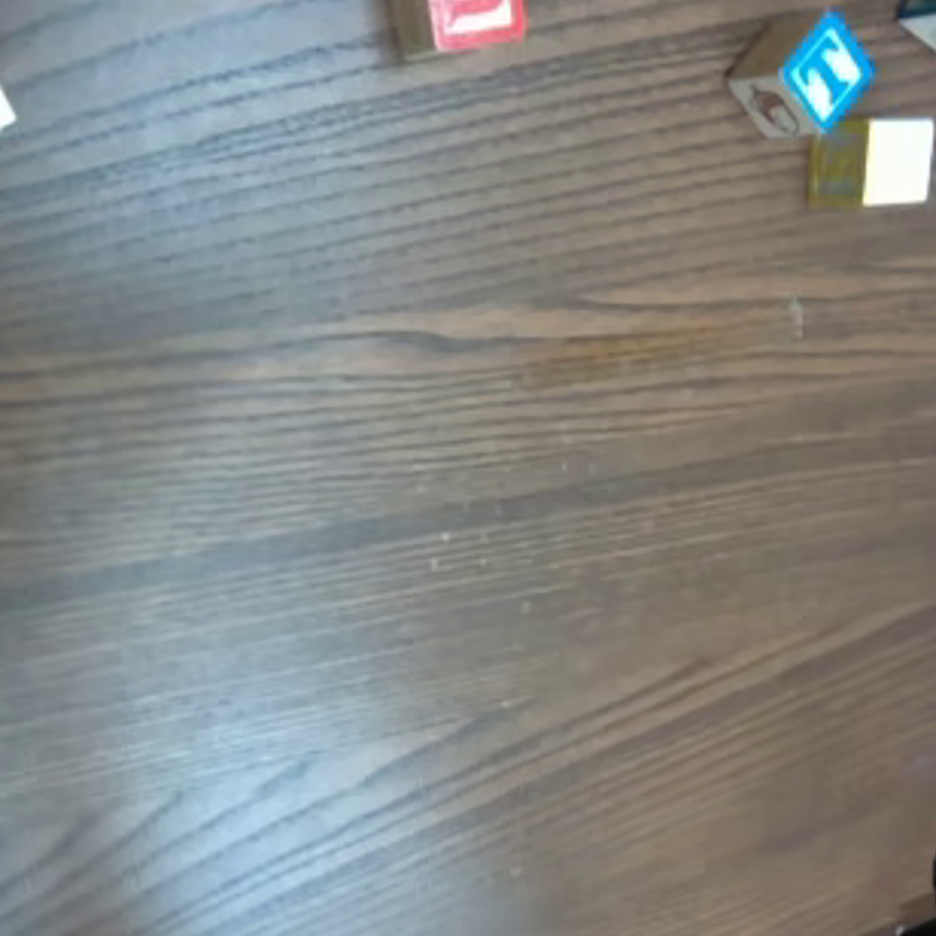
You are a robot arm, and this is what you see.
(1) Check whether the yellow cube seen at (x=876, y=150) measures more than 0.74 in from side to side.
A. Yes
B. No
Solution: A.
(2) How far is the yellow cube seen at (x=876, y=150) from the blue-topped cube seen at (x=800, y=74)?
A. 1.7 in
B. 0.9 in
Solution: A.
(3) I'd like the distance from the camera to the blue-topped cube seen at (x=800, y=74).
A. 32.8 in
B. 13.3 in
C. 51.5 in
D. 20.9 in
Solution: B.
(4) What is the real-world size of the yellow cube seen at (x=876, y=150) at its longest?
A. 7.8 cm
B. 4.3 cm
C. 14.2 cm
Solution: B.
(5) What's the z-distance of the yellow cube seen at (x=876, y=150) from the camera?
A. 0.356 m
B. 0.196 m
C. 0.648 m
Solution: A.
